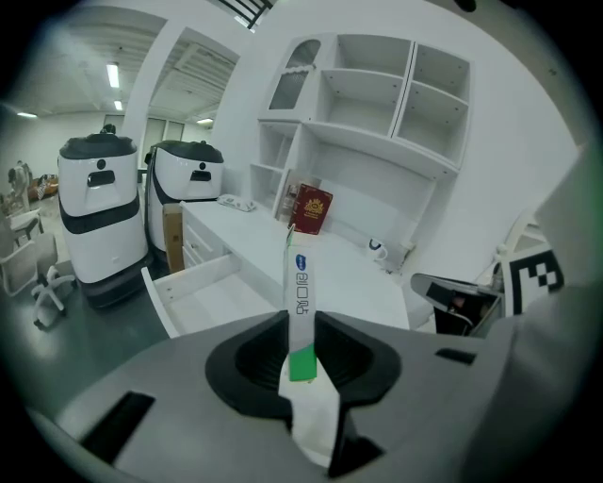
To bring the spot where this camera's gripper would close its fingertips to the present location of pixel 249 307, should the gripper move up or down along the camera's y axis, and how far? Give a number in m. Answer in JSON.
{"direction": "down", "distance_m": 0.146}

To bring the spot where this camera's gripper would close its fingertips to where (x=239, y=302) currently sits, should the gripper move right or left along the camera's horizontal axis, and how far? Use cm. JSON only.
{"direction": "left", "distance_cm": 19.4}

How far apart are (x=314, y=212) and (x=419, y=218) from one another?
0.572m

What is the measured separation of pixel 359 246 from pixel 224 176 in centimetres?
144.8

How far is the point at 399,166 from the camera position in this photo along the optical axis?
24.52 inches

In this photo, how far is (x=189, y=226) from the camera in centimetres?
56.5

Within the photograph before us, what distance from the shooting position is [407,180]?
2.031ft

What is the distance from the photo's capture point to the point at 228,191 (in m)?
1.334

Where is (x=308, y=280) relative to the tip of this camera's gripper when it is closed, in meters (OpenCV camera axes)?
(-0.002, -0.021, 0.004)

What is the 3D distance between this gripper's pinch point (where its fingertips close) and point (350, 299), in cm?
31.1

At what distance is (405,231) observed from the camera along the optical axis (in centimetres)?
67.8

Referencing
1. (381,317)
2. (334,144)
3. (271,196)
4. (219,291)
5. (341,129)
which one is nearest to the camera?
(381,317)

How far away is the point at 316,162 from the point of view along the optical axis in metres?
0.841

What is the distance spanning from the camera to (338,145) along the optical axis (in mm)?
747

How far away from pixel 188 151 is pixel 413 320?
1848mm

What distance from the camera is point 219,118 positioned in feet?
4.062

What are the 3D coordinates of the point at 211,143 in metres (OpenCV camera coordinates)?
(-1.090, -1.188, 1.374)

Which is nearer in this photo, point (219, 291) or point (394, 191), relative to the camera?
point (219, 291)

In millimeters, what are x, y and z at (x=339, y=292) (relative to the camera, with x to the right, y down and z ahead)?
(111, 148, 384)

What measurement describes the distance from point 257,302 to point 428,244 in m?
0.675

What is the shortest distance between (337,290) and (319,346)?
0.317 metres

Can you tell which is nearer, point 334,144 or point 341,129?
point 341,129

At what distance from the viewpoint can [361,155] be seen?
2.305 feet

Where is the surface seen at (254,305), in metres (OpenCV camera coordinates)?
(-0.141, 0.198, 0.405)

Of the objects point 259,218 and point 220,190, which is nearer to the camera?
point 259,218

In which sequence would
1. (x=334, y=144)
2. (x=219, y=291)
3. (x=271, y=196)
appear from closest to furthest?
(x=219, y=291)
(x=334, y=144)
(x=271, y=196)

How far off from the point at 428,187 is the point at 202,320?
1081 millimetres
